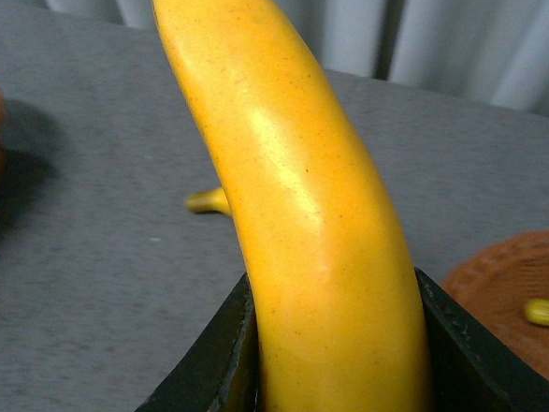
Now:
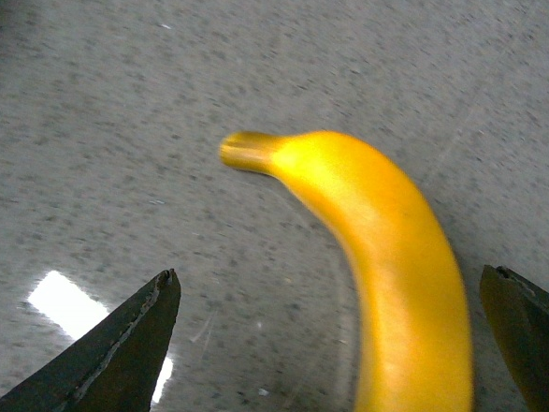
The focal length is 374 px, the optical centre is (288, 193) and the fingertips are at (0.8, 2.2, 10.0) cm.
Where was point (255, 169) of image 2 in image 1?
[206, 208]
